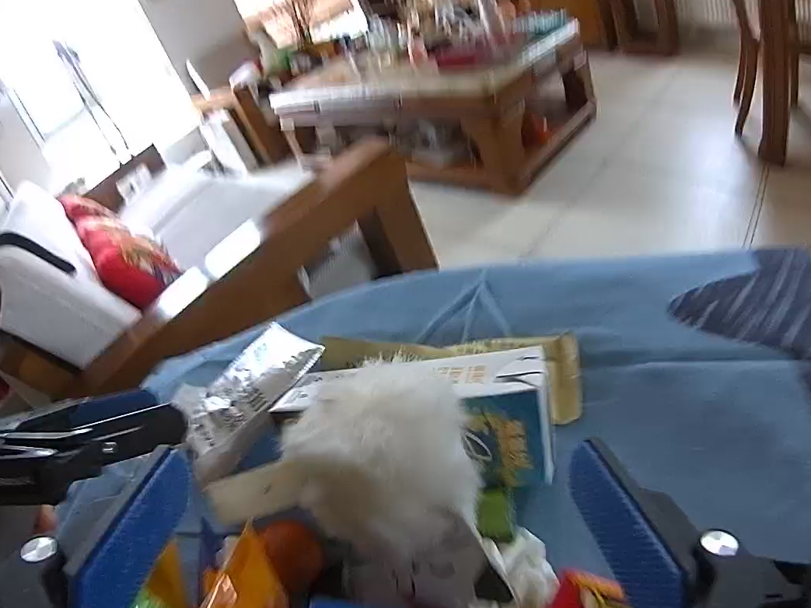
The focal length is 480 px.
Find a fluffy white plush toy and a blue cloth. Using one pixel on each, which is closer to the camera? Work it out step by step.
Fluffy white plush toy: at (379, 439), depth ≈ 14.5 cm
Blue cloth: at (729, 386), depth ≈ 18.2 cm
Depths: 14.5 < 18.2
Closer to the camera: fluffy white plush toy
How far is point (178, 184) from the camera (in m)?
2.208
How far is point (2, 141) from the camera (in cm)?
218.4
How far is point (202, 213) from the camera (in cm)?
172.2
